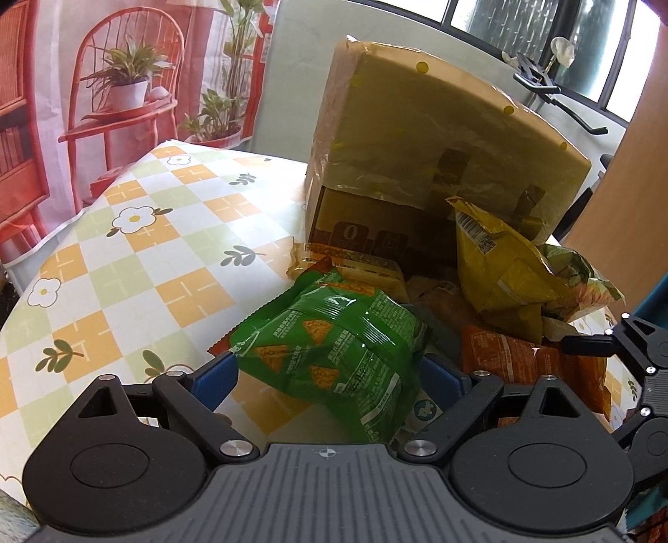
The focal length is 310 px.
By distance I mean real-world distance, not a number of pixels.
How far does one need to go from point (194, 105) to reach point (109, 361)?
40.52 inches

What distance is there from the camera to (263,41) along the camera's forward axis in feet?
3.225

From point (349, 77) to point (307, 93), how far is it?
1384mm

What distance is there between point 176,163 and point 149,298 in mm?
265

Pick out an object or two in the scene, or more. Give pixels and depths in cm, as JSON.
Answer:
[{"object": "orange-yellow packet", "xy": [363, 267], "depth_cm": 27.6}, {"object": "checked flower tablecloth", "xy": [146, 251], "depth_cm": 26.2}, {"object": "green snack bag", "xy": [334, 343], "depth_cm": 16.1}, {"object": "flat orange snack bag", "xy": [522, 359], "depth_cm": 18.6}, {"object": "tall cardboard box", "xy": [418, 138], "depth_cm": 22.5}, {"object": "crumpled yellow bag", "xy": [501, 272], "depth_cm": 20.3}]

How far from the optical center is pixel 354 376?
0.505 feet

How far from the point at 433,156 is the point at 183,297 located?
0.238m

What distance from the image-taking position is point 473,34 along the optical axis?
1.135m

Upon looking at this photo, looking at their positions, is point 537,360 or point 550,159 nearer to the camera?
point 537,360

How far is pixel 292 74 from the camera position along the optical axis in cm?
127.6

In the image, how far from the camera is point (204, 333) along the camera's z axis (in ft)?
0.716

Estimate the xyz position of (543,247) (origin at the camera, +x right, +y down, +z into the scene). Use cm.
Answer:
(20.8, -3.0, 25.0)

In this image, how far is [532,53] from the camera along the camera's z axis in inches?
44.16

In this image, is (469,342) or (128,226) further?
(128,226)

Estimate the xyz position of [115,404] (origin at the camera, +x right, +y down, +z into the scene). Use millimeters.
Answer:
(-60, 35, 67)

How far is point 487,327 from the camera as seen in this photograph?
236 millimetres

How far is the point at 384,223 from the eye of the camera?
280 mm

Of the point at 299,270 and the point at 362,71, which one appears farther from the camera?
the point at 299,270
